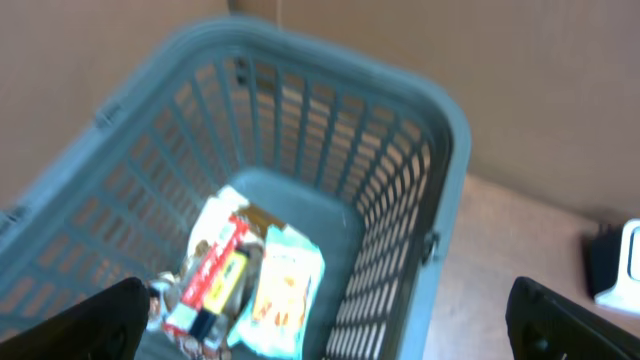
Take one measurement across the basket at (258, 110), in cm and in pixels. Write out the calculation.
Physical span ≈ 32.6 cm
Edges: (46, 172), (458, 200)
Span in the image = √((458 − 46)² + (200 − 172)²) = 413 px
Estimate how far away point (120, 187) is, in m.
0.304
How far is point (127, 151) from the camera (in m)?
0.296
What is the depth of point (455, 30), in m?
0.436
